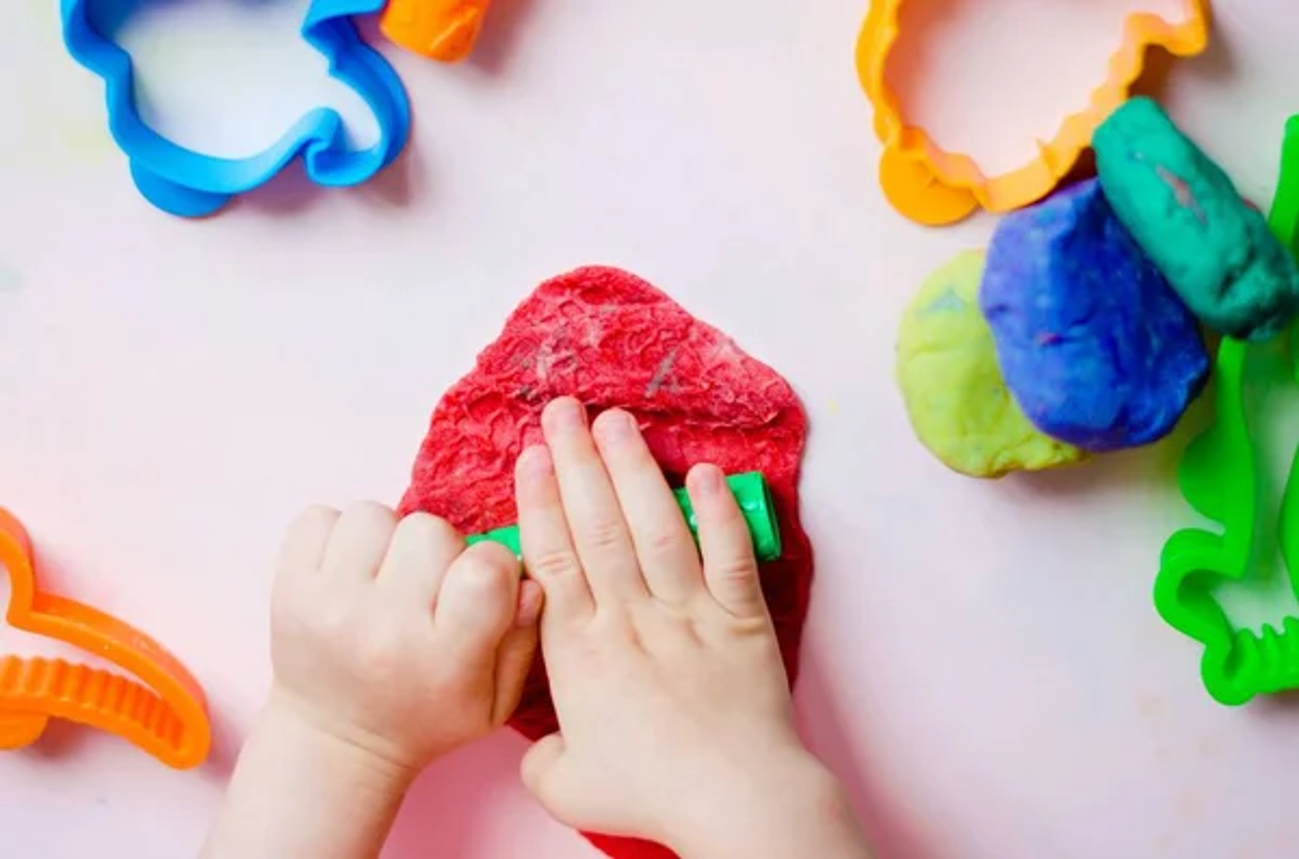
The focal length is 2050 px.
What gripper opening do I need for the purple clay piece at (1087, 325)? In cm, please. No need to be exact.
Best guess: 4 centimeters.
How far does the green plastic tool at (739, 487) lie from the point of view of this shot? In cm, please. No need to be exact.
Roughly 47 centimeters from the viewpoint.
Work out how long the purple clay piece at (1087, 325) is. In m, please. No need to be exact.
0.06 meters or so.
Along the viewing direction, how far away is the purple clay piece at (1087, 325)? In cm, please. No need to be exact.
44 centimeters or so.
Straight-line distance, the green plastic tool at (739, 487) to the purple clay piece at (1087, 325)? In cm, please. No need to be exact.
It's about 9 centimeters.
